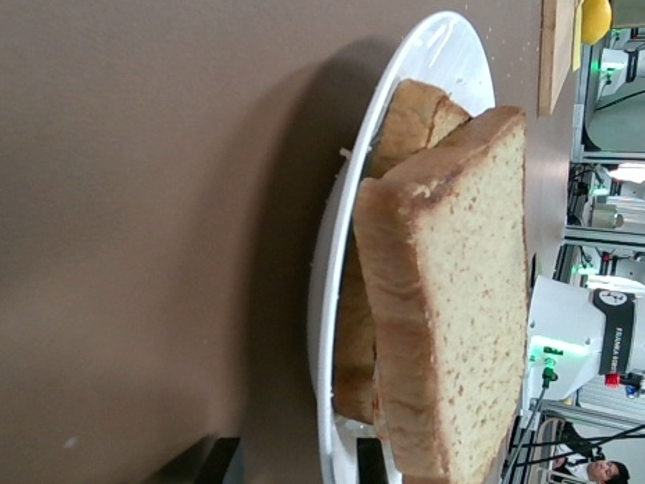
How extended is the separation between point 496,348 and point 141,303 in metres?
0.15

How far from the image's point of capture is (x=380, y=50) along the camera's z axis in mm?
234

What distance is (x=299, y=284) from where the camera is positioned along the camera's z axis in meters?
0.19

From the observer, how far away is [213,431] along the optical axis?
0.15m

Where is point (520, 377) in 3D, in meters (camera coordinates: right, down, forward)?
(0.094, 0.064, 0.249)

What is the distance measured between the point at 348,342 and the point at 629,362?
0.68 meters

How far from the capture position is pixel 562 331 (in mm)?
742

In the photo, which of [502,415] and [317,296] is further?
[502,415]

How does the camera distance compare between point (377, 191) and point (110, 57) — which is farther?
point (377, 191)

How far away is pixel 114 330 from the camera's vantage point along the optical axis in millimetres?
119

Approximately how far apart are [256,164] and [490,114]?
10.5 centimetres

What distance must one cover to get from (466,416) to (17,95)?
16.8cm

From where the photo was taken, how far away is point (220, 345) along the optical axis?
15.3 cm

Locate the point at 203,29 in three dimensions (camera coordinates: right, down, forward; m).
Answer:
(-0.029, -0.053, 0.136)

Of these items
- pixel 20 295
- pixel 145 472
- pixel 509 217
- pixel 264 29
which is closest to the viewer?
pixel 20 295

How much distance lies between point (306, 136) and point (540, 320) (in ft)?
2.19

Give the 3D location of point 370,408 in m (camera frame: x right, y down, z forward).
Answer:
(0.018, 0.063, 0.200)

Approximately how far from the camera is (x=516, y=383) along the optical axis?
9.66 inches

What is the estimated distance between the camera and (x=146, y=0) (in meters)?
0.12

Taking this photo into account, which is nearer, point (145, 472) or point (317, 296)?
point (145, 472)

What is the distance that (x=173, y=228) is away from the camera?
5.24 inches

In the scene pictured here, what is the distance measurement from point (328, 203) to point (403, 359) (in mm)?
58

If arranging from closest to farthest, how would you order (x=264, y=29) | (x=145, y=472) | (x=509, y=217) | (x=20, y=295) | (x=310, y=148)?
(x=20, y=295), (x=145, y=472), (x=264, y=29), (x=310, y=148), (x=509, y=217)
